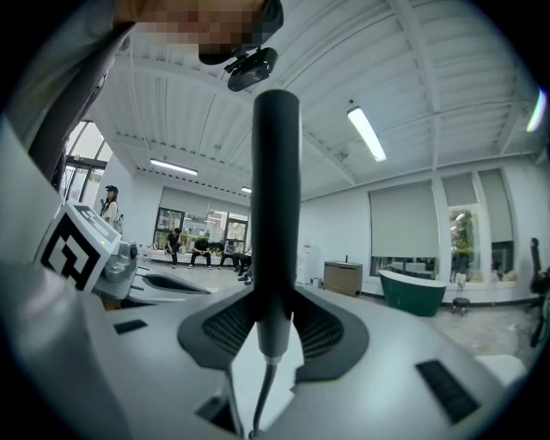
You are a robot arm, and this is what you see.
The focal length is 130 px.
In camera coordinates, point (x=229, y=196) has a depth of 4.58 m.
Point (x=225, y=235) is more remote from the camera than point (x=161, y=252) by 1.52 m.
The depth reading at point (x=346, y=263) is 2.60 m.
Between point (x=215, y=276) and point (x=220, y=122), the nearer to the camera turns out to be point (x=220, y=122).
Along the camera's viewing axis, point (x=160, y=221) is 3.31 m out.
